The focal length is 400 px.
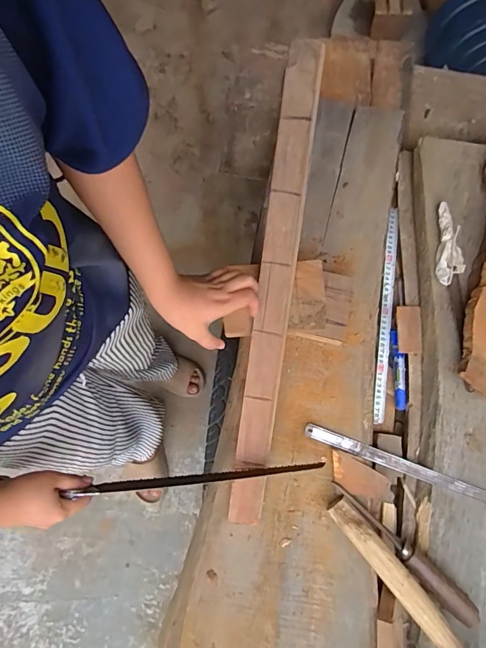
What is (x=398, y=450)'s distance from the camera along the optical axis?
2.126ft

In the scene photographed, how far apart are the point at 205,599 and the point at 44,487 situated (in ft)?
0.973

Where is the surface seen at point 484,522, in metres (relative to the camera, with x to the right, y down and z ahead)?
(0.373, 0.306, 0.625)

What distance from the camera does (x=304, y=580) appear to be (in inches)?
24.10

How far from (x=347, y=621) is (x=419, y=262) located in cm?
57.7

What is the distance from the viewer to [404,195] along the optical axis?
72.4 cm

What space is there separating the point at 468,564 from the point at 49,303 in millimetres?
705

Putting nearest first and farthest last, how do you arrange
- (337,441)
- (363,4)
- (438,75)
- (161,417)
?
(337,441) < (438,75) < (161,417) < (363,4)

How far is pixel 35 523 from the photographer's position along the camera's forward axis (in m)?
0.512

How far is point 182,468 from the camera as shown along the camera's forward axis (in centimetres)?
129.2

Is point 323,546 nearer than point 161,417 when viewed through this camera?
Yes

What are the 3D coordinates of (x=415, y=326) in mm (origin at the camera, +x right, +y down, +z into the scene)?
(285, 5, 669)

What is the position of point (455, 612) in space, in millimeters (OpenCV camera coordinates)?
(302, 410, 575)

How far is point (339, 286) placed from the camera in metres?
0.644

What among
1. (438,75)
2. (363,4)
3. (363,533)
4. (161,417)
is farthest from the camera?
(363,4)

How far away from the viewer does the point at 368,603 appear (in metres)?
0.597

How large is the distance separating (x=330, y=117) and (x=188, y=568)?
0.819 meters

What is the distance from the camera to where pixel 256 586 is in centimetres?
61.5

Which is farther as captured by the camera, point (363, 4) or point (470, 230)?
point (363, 4)

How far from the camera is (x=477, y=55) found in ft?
4.255

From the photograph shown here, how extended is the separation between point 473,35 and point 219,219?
0.994 meters

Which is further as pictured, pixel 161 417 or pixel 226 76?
pixel 226 76

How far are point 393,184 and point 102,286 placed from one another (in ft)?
1.803
